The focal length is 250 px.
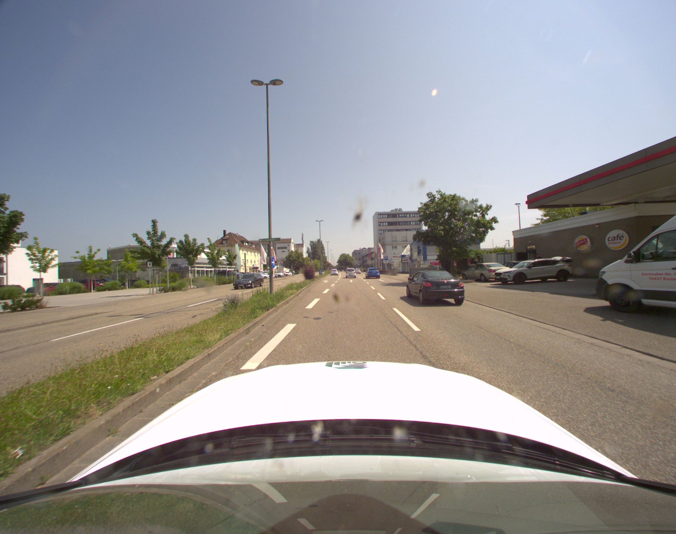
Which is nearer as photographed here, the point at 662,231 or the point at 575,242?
the point at 662,231

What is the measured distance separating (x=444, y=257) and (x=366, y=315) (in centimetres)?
1691

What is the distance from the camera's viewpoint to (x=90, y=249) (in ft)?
99.2

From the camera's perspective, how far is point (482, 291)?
14.2 metres

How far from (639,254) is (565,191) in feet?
30.8

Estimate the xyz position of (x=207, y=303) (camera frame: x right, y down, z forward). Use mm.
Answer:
(-7719, 2131, 14492)

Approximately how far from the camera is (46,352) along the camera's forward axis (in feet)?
18.6

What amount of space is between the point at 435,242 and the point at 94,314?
907 inches

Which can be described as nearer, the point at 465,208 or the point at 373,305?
the point at 373,305

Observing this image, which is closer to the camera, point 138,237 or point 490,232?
point 138,237

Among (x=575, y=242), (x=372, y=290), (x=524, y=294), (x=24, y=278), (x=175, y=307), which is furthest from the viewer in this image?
(x=24, y=278)

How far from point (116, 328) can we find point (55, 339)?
4.28 feet

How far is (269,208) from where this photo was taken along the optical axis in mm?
11714

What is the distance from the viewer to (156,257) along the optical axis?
792 inches

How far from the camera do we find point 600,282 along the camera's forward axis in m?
7.43

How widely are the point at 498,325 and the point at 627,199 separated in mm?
16125

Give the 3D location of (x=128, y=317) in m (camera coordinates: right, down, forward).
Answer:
(-9.10, 2.16, 10.75)

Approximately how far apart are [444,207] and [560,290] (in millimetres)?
10852

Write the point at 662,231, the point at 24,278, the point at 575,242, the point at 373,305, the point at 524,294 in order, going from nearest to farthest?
the point at 662,231, the point at 373,305, the point at 524,294, the point at 575,242, the point at 24,278

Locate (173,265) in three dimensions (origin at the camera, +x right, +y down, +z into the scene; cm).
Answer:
(-2775, -9, 4140)

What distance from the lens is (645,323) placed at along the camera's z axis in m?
5.91

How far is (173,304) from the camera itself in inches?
583

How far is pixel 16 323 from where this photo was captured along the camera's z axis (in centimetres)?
956
